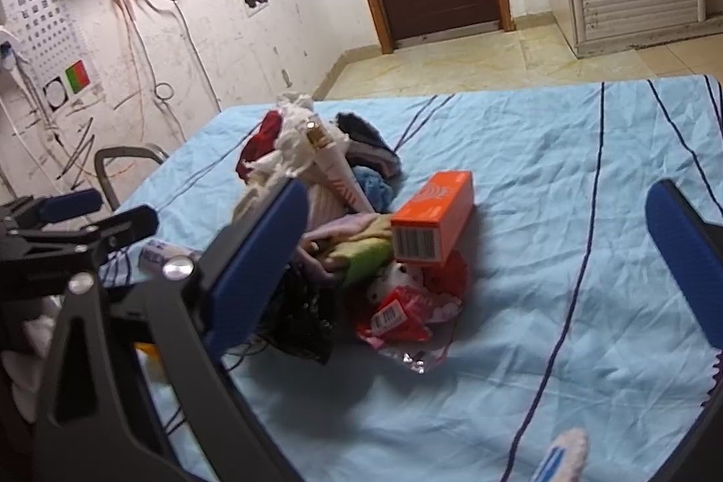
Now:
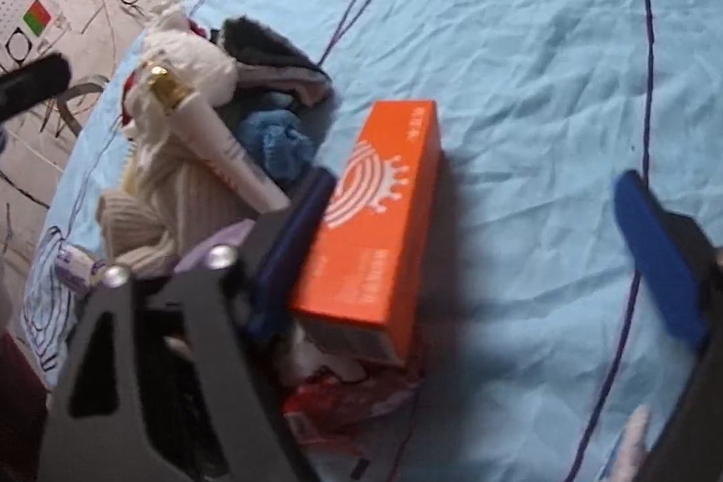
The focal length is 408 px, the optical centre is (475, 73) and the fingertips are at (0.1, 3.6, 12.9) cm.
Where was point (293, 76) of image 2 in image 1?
[381, 155]
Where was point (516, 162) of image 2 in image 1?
[519, 205]
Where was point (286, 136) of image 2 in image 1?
[378, 184]
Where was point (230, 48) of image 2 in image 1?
[343, 129]
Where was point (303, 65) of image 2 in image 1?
[387, 149]
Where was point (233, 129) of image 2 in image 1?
[351, 170]
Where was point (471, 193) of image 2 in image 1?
[491, 221]
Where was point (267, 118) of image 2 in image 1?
[367, 172]
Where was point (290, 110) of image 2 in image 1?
[377, 174]
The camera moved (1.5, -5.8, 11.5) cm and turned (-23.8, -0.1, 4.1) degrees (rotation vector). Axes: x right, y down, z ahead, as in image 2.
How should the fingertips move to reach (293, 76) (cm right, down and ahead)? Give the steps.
Match in image 1: (381, 155)
Lens distortion: too large to triangulate
Depth by eye ≈ 17.5 cm
Right of the camera ≈ -8.4 cm
Down from the camera ≈ 0.2 cm
From the fingertips = (right, down, depth) − fingertips = (-8.4, 0.2, 17.5) − (0.1, 3.6, 12.9) = (-8.5, -3.4, 4.6) cm
Would closing now pinch that exact spot? no
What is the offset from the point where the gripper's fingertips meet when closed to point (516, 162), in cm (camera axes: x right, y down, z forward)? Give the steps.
Match in image 1: (519, 205)
Lens distortion: small
Without the rotation = (519, 205) rotated by (23.8, 0.1, -4.1) degrees = (521, 28)
Parallax in y = 28 − 162 = -134 px
Pixels from centre = 28 − 73 = -45 px
Depth = (focal length × move down − pixels from centre × move ahead) ÷ parallax = (408 × (-5.8) − (-45) × 11.5) ÷ (-134) = (-2366.4 − (-517.5)) ÷ (-134) = -1848.9 ÷ (-134) = 13.8 cm
Right of the camera = (x − centre x) × depth ÷ focal length = (516 − 475) × 13.8 ÷ 408 = 1.4 cm
Down from the camera = (y − centre y) × depth ÷ focal length = (162 − 73) × 13.8 ÷ 408 = 3.0 cm
From the fingertips = (right, down, depth) − fingertips = (1.4, 3.0, 13.8) − (0.1, 3.6, 12.9) = (1.3, -0.6, 0.9) cm
Would closing now pinch that exact spot? maybe
